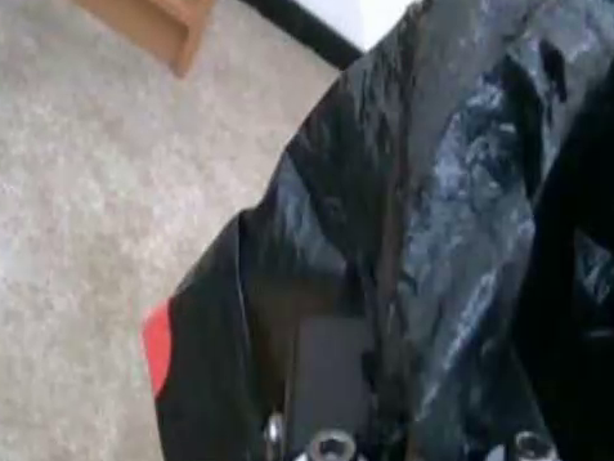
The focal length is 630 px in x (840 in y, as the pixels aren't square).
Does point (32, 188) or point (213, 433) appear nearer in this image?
point (213, 433)

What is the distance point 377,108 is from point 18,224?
511 mm

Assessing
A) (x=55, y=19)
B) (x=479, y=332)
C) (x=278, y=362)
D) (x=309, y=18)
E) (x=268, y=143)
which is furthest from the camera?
(x=309, y=18)

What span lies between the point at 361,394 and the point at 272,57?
3.264 ft

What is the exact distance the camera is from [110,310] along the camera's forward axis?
56.4cm

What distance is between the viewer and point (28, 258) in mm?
554

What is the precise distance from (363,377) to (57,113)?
2.153 ft

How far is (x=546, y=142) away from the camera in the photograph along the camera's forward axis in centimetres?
11.1

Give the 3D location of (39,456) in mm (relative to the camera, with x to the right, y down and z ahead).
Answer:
(-191, 121, 447)

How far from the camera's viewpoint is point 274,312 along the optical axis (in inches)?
5.53

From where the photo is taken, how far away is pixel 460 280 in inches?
4.08

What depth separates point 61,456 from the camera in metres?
0.456

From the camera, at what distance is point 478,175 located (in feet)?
0.361

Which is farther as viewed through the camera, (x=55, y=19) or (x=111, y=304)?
(x=55, y=19)

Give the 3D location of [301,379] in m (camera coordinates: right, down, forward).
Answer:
(-0.001, 0.020, 0.112)

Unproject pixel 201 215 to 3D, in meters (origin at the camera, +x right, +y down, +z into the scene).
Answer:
(-0.118, -0.011, 0.718)

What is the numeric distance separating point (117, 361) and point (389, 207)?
45.7cm

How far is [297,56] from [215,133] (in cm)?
33.5

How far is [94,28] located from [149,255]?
314 mm

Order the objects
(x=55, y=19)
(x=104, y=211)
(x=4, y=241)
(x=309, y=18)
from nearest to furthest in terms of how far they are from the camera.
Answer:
(x=4, y=241), (x=104, y=211), (x=55, y=19), (x=309, y=18)

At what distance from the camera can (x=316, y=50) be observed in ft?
3.852

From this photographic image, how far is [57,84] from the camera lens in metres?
0.727
